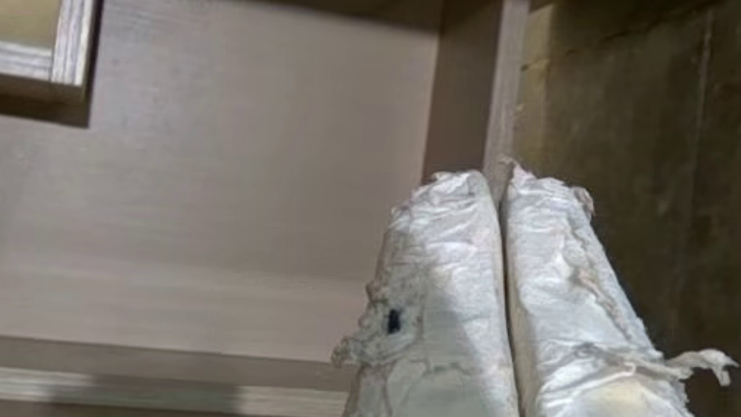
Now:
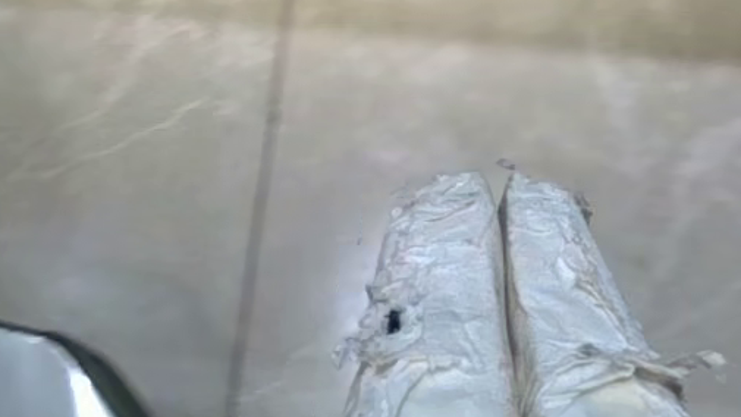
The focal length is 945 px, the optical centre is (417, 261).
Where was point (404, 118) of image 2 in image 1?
out of view
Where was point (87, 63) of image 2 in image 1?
out of view
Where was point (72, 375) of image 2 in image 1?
out of view
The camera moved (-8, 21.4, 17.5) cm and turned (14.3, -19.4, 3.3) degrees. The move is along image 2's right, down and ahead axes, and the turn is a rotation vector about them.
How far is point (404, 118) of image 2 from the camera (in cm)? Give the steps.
Match in image 1: out of view, so can't triangulate
Depth by eye ≈ 72.2 cm
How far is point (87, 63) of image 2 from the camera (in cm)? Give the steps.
Match in image 1: out of view, so can't triangulate
Depth by eye ≈ 73.2 cm
